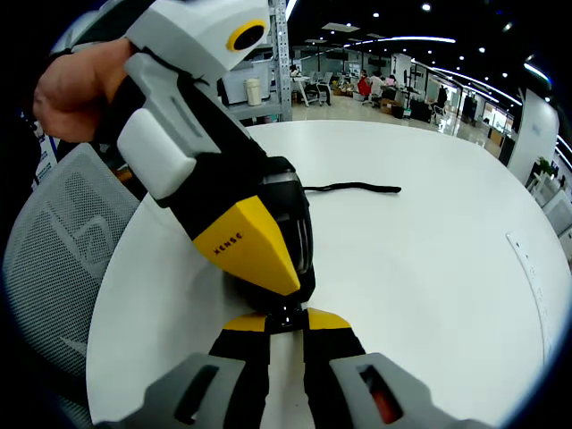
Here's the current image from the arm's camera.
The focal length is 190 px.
What's the range from the camera to pixel (x=130, y=249)? Measure in centimeters. A rough figure will do. Number only.
17
From the camera's point of view, is pixel (x=446, y=162) or pixel (x=176, y=152) farther away?
pixel (x=446, y=162)
I'd like the distance from the camera to pixel (x=305, y=97). Measure in centimeters. A rough figure will do. Number only.
344
Pixel (x=366, y=130) is how far from the camera? Measure in centimeters. A rough figure will do. Number only.
39
Range to pixel (x=295, y=110)? Measure in centimeters. A rough figure will do. Number only.
343
Find the depth of pixel (x=337, y=238). Measure in centimeters. A rough figure will do. Number only.
17
